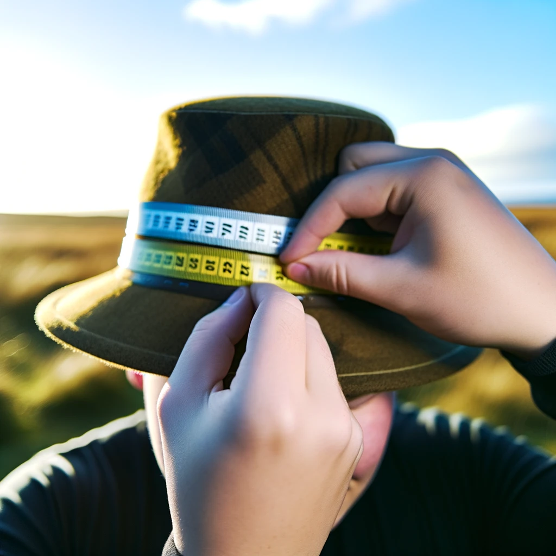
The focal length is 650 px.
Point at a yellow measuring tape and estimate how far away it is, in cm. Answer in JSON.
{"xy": [233, 261], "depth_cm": 44.5}
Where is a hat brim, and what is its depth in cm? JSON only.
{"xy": [171, 320], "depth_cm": 44.1}
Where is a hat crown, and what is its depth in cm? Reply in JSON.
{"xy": [253, 152], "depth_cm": 43.8}
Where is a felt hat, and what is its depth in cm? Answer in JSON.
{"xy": [258, 183], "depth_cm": 44.2}
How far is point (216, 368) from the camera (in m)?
0.39
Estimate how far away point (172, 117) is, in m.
0.46
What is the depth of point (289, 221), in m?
0.45
